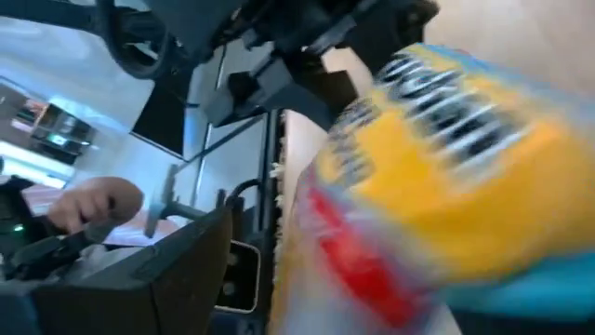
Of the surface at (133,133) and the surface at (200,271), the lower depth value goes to the surface at (200,271).
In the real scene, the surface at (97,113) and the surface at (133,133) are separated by 1.0 ft, point to point.
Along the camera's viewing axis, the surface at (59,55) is 7.0 ft out.
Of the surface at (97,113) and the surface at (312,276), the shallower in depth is the surface at (312,276).
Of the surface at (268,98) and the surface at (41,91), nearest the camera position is the surface at (268,98).
